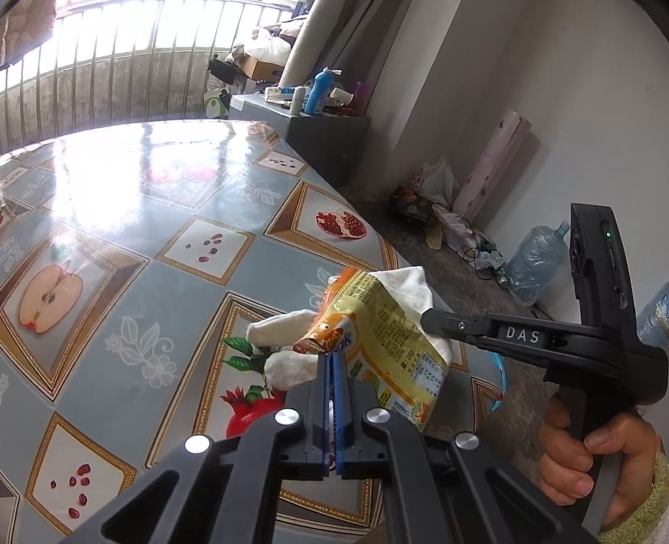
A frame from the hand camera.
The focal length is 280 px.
The camera's distance to the spot at (569, 314) comes out to 1.2 metres.
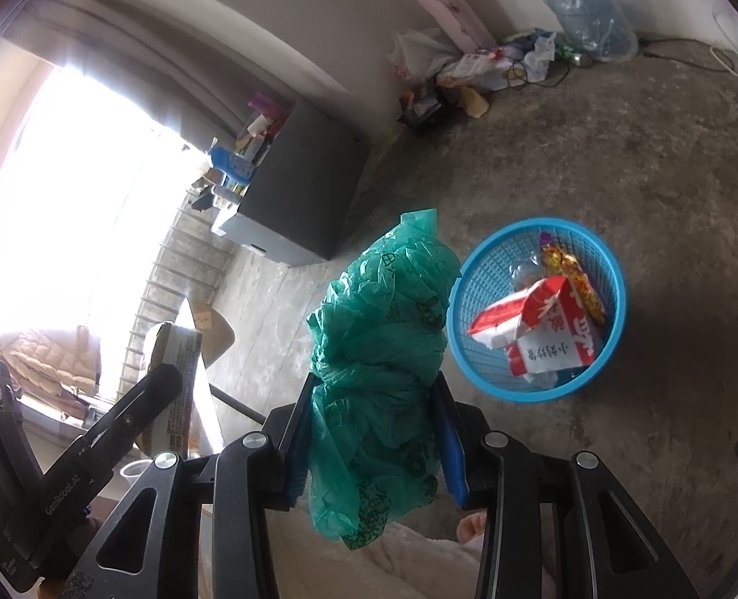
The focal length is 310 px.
The camera's distance to the spot at (164, 433) comes out to 0.1 metres.
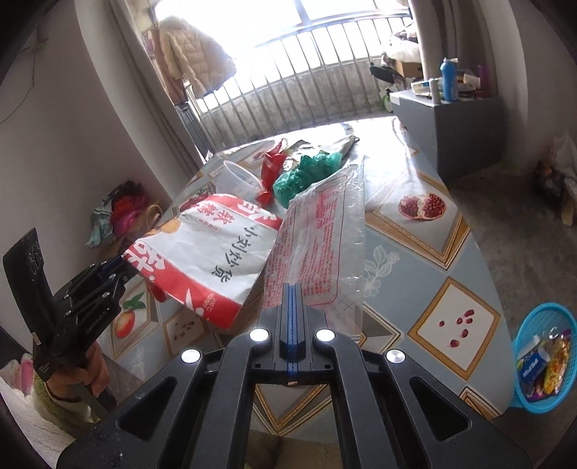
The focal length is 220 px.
The camera's distance to the spot at (158, 129) comes out to 1.1 metres.
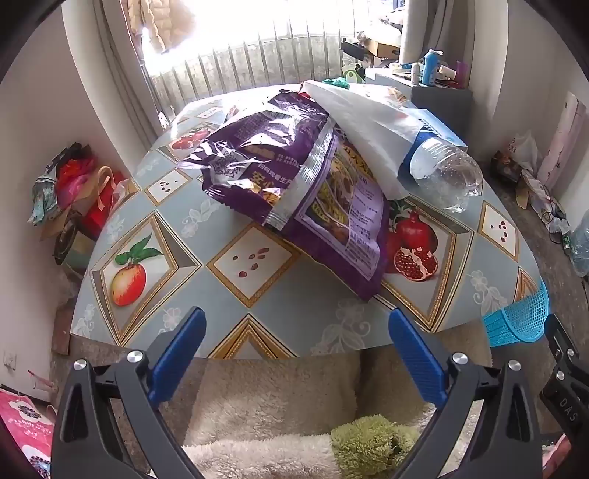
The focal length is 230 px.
The camera's distance to the spot at (291, 288) comes out to 0.2 metres.
